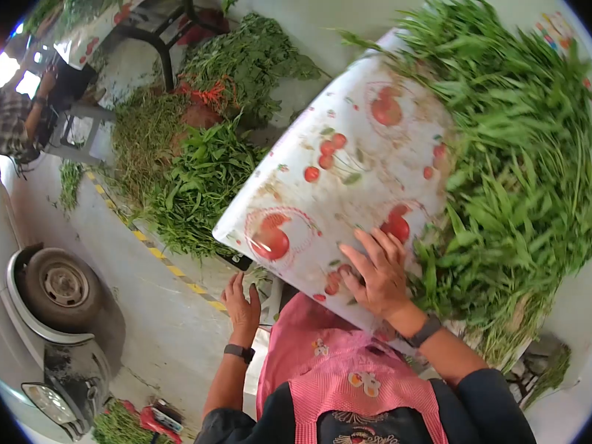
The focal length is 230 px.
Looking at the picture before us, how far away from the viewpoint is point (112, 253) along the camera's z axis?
3.589 feet

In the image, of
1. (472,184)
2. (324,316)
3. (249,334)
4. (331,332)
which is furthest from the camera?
(324,316)

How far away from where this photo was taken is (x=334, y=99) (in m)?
0.331

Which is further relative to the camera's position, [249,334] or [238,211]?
[249,334]

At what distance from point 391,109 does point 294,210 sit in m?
0.239

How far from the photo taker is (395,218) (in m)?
0.362

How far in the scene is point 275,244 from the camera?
0.361m

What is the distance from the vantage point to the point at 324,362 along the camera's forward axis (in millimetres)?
421

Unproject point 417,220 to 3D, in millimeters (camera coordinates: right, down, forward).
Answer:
(214, -4, 363)

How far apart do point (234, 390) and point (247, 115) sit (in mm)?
1051

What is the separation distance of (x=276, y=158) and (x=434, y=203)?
0.951 feet

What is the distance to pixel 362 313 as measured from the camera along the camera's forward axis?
0.389 m

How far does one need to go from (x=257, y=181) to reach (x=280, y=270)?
0.152m

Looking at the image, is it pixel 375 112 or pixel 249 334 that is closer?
pixel 375 112

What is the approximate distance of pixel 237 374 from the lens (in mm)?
357

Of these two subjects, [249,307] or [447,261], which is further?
[249,307]

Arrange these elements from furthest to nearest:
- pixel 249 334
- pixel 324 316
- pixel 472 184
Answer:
pixel 324 316
pixel 249 334
pixel 472 184

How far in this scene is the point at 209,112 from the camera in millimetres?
912

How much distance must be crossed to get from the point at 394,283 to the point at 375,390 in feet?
0.572

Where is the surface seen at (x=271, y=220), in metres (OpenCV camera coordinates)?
(-0.037, -0.003, 0.355)

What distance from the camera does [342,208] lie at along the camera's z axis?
0.356 m

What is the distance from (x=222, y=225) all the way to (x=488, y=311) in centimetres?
59.1

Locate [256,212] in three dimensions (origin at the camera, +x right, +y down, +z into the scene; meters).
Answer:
(-0.062, -0.014, 0.352)
